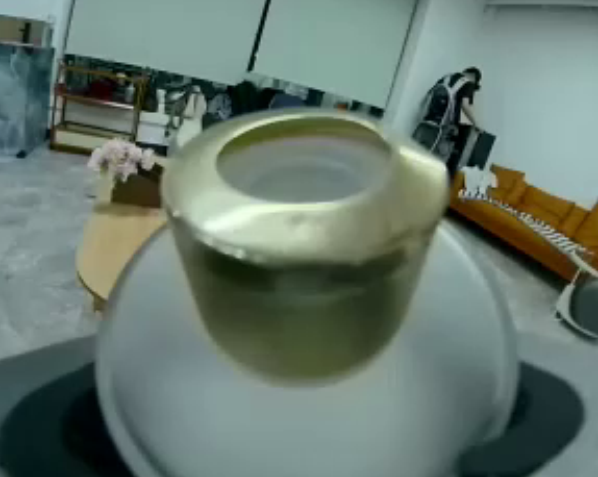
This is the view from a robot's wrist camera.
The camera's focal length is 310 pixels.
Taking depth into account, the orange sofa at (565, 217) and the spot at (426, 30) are 2.3 meters apart.
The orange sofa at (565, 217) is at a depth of 2.3 meters.
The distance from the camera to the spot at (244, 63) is 2.5 meters.
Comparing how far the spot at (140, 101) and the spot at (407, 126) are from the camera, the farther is the spot at (407, 126).
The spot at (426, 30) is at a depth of 2.6 meters.
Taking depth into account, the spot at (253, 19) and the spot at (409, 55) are 1.7 meters apart.
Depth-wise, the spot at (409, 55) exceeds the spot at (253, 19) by 0.5 meters.
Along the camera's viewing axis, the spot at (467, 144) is 2.8 meters out.
